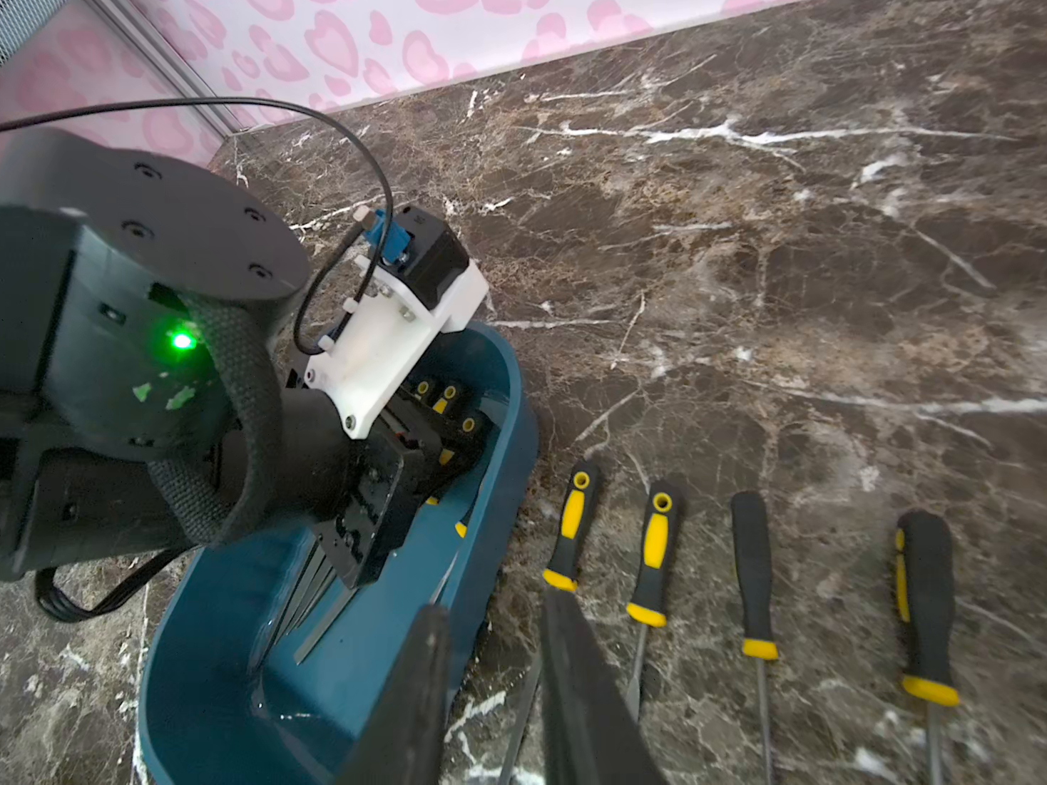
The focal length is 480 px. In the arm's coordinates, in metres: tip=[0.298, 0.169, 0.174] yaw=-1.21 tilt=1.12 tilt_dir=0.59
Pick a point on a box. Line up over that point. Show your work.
Box: pixel (202, 641)
Spot straight below the gripper: (632, 682)
Offset right in the image ≈ -0.232 m
Offset up in the image ≈ 0.018 m
Image right, in the arm's axes = (cos(yaw), sin(yaw)) = (cos(-1.21), sin(-1.21)) = (0.353, -0.936)
Image up, in the arm's axes = (-sin(yaw), cos(yaw)) = (0.936, 0.353)
Move = offset right × image right + offset up × image up = -0.232 × (0.353, -0.936) + 0.018 × (0.936, 0.353) = (-0.065, 0.224) m
New position = tip + move = (0.298, 0.169) + (-0.065, 0.224) = (0.233, 0.393) m
Distance to move = √((-0.065)² + 0.224²) = 0.233 m
Lined up to begin with (within 0.02 m)? 0.233 ≥ 0.02, so no
